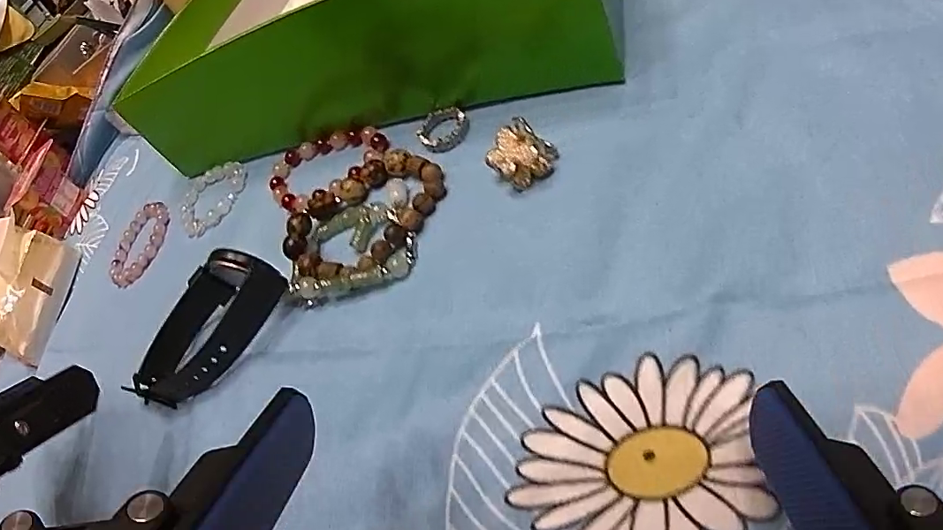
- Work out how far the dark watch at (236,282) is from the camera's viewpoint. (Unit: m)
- 0.199 m
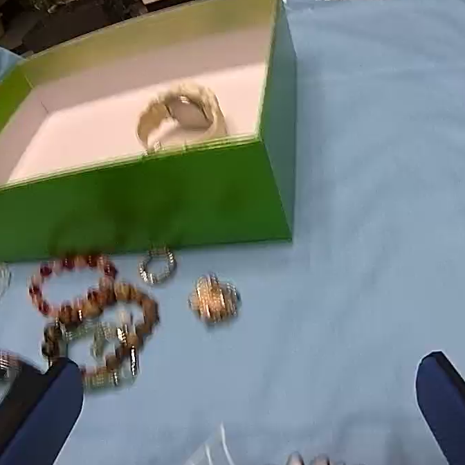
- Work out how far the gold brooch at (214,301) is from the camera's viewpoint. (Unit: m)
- 0.207 m
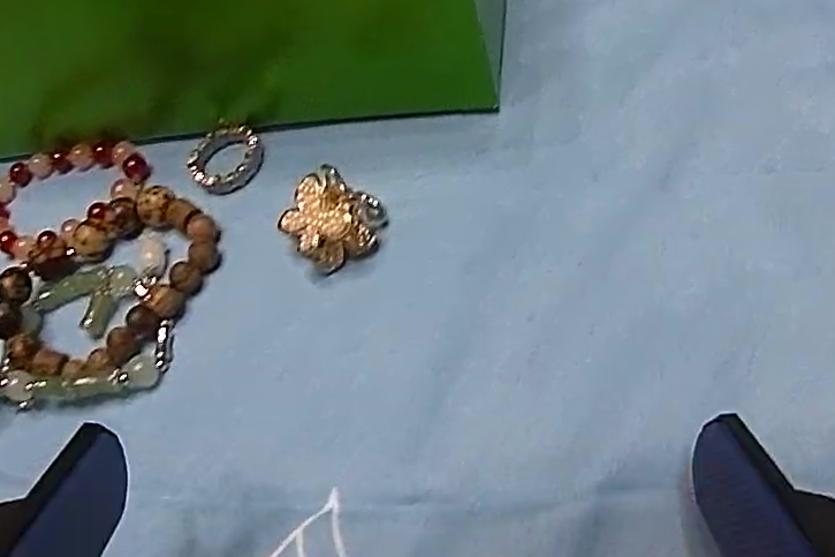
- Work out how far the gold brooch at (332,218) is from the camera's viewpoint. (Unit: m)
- 0.163 m
